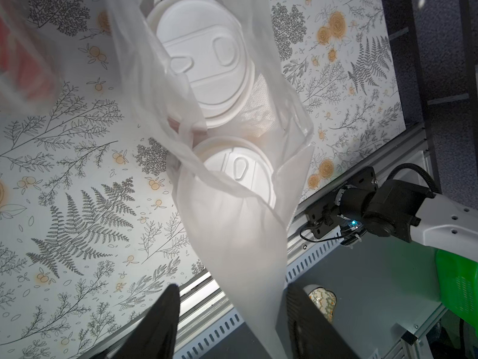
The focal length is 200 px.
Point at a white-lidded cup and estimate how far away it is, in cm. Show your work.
Location: (196, 29)
Edges: (175, 71), (242, 36)
Apparent span = √((242 - 175)² + (71 - 36)²) = 76 px
Actual span ≈ 5.7 cm
Depth = focal length · actual span / apparent span = 200 · 5.7 / 76 = 15.0 cm
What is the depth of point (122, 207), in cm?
29.9
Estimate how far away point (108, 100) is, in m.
0.28
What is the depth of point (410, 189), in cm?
33.0
